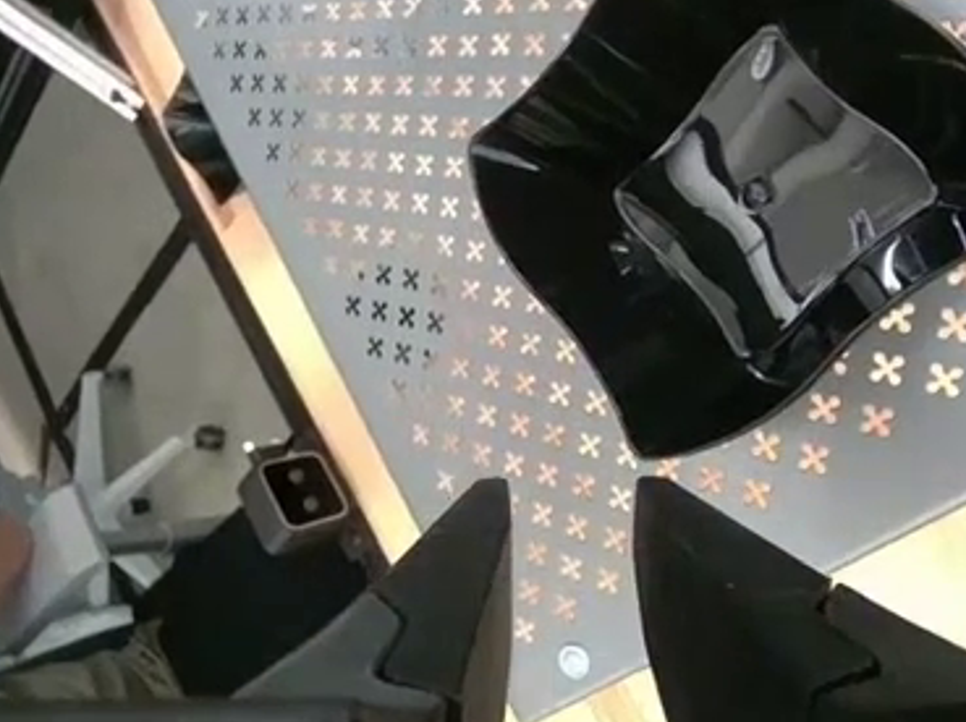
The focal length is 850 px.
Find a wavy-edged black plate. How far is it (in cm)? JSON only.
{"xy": [755, 160], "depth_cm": 18.9}
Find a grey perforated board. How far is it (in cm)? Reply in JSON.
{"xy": [370, 27], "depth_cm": 25.8}
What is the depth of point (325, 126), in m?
0.272
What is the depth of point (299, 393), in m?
0.514
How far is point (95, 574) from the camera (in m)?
0.878
